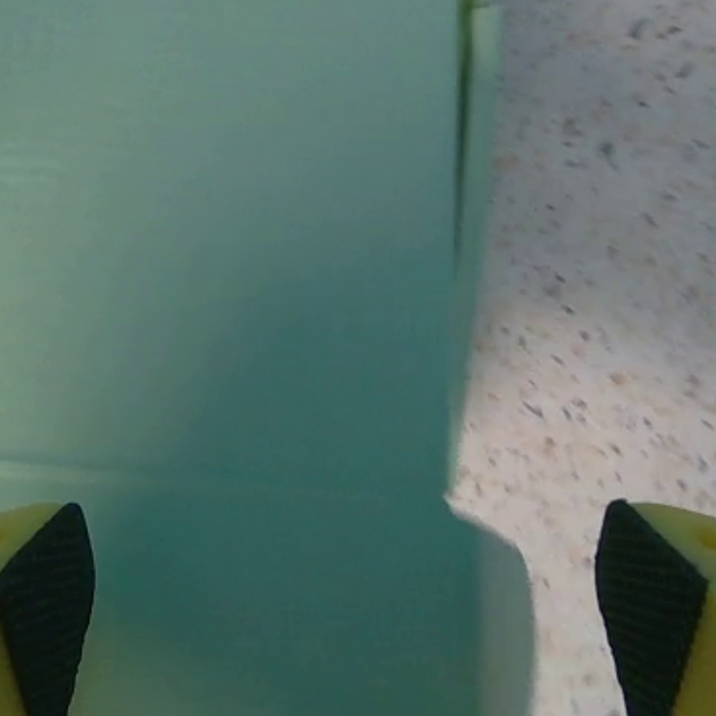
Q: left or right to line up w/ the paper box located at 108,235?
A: left
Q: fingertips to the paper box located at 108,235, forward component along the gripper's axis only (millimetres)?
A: It's 55 mm.
